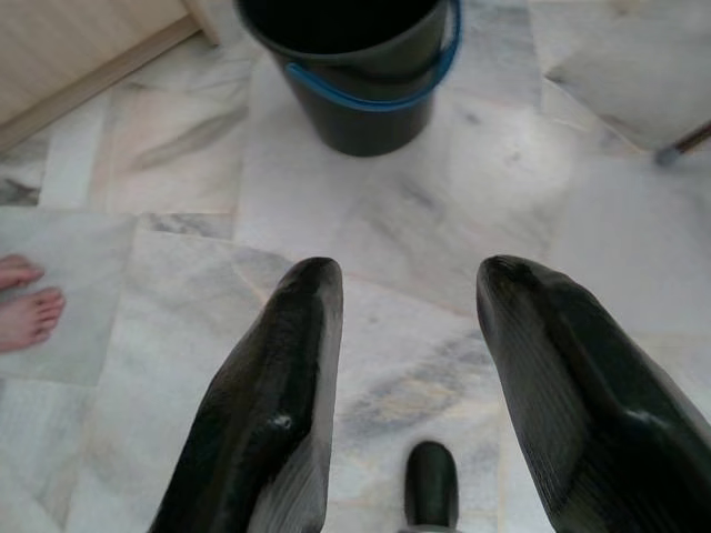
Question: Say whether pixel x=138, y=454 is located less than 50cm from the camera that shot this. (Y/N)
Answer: N

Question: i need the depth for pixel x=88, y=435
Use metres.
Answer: 0.74m

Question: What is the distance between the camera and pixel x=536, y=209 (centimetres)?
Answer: 72cm

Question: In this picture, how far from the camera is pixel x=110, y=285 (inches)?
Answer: 32in

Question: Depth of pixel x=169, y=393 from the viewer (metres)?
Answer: 0.73m

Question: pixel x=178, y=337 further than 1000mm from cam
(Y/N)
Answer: N

